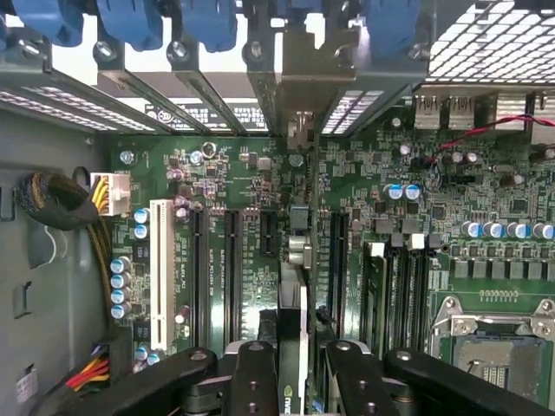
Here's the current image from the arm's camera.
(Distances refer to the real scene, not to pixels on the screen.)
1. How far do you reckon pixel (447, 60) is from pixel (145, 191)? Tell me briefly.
From pixel (447, 60) to pixel (145, 191) it is 16.8 cm.
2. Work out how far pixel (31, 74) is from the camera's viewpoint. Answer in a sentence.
From the look of it, pixel (31, 74) is 9.4 cm from the camera.
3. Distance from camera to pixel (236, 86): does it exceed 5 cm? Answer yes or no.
yes
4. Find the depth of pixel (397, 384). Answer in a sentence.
From the viewpoint of this photo, pixel (397, 384) is 9.2 cm away.
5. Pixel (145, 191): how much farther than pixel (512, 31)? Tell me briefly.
The extra depth of pixel (145, 191) over pixel (512, 31) is 10.0 cm.
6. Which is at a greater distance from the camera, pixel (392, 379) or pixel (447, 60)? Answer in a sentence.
Of pixel (392, 379) and pixel (447, 60), the camera is farther from pixel (447, 60).
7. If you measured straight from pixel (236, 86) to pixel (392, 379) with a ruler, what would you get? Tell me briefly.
The Euclidean distance from pixel (236, 86) to pixel (392, 379) measures 9.8 cm.
